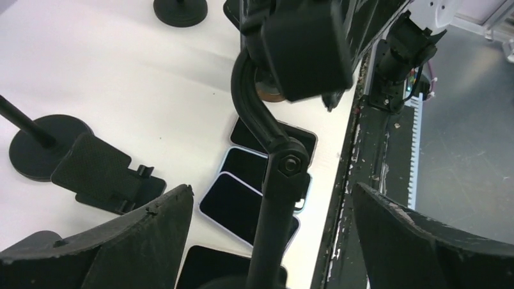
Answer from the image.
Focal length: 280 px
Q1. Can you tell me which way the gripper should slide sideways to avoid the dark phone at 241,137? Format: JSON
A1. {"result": "right"}

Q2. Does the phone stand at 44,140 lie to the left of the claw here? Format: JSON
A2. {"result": true}

